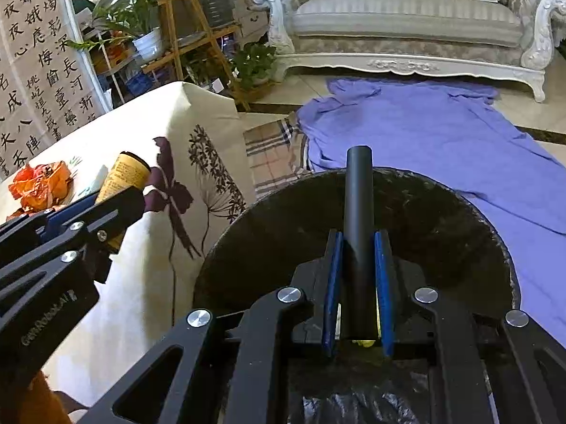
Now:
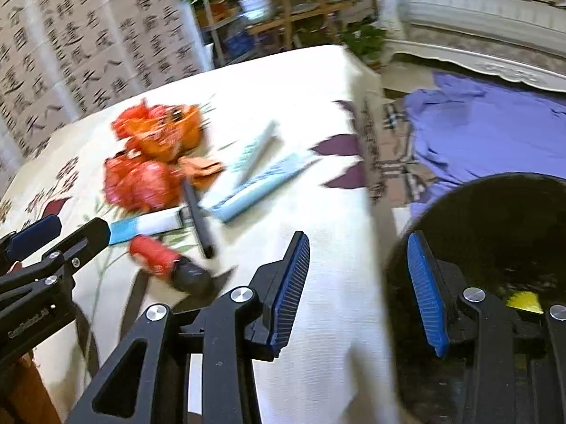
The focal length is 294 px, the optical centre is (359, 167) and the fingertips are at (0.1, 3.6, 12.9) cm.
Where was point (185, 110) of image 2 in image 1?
[55, 167]
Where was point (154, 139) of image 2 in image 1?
[34, 195]
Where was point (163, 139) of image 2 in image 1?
[40, 194]
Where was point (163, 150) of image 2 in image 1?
[40, 203]
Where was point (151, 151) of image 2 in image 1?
[32, 205]
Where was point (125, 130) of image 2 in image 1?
[17, 191]
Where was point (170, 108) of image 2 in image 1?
[45, 166]
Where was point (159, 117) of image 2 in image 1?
[38, 176]
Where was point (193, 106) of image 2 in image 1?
[61, 162]
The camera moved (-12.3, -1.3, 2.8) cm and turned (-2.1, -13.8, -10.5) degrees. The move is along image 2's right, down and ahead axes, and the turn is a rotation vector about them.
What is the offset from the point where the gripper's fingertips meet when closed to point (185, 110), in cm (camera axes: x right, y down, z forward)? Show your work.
Same point in image 1: (55, 167)
Lens distortion: too large to triangulate
Estimated depth ≈ 25.6 cm
Right of the camera ≈ -17.6 cm
Down from the camera ≈ -5.7 cm
From the fingertips = (right, down, depth) - fingertips = (-17.6, -5.7, 25.6) - (0.1, 3.6, 12.9) = (-17.7, -9.3, 12.7) cm
Between the fingers? no
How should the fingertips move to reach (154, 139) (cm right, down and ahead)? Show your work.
Same point in image 1: (34, 195)
Lens distortion: too large to triangulate
Estimated depth ≈ 21.8 cm
Right of the camera ≈ -18.5 cm
Down from the camera ≈ -2.5 cm
From the fingertips = (right, down, depth) - fingertips = (-18.5, -2.5, 21.8) - (0.1, 3.6, 12.9) = (-18.6, -6.1, 8.9) cm
Between the fingers? no
